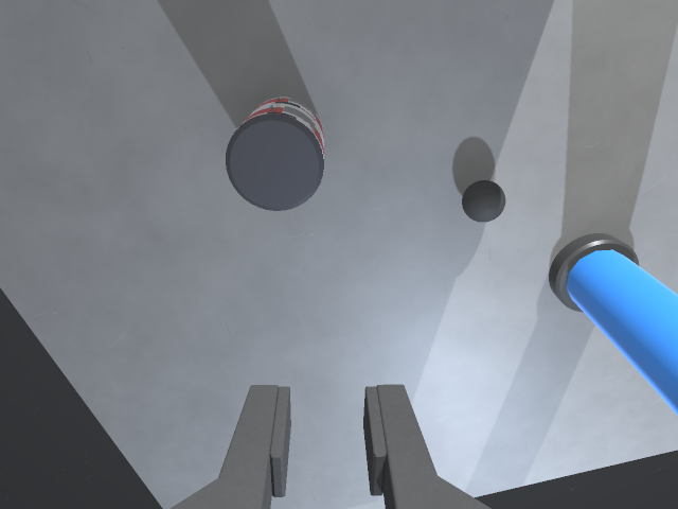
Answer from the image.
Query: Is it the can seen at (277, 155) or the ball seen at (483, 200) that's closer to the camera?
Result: The can
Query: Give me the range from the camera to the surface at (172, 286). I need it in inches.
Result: 19.9 in
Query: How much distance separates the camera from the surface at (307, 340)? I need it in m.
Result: 0.542 m
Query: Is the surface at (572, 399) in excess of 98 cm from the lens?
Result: No
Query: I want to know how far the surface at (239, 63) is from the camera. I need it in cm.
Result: 41.1 cm
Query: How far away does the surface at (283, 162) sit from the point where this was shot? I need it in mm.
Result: 340 mm
